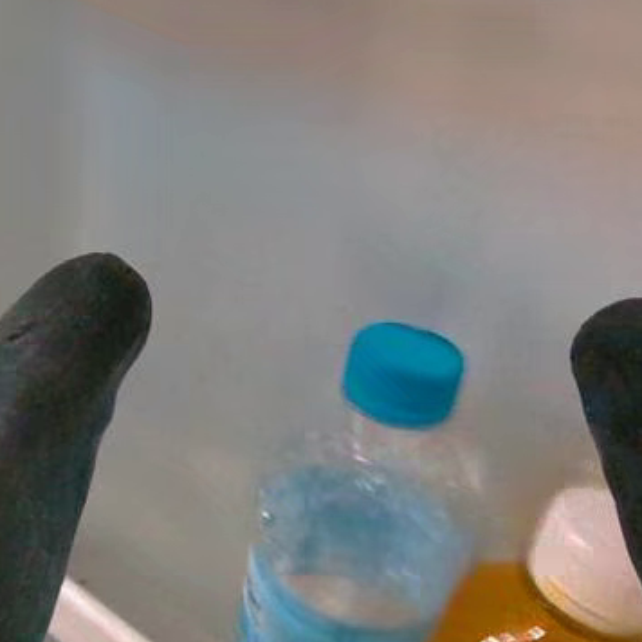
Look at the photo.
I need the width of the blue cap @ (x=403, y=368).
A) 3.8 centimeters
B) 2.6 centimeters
B
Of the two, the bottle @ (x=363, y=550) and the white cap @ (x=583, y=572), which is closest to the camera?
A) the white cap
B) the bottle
A
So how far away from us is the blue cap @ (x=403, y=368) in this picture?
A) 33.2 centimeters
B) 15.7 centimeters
B
